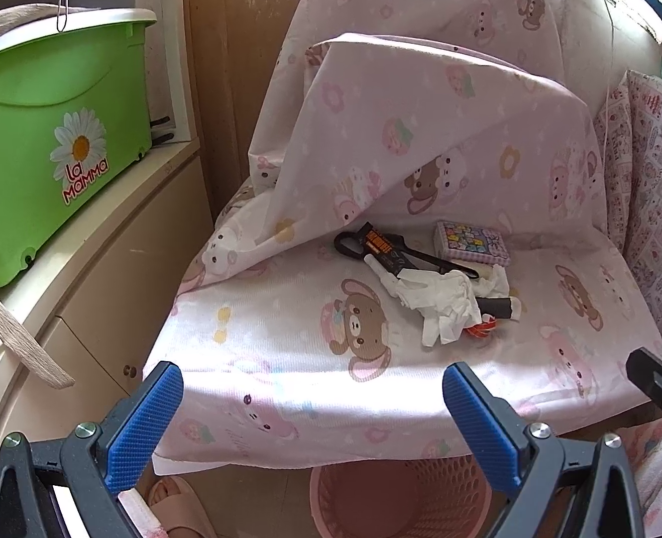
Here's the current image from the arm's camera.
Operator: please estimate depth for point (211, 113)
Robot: 64.0 cm
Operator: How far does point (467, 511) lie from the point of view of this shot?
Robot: 29.6 cm
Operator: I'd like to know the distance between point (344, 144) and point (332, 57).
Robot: 8.1 cm
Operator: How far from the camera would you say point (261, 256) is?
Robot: 26.8 cm
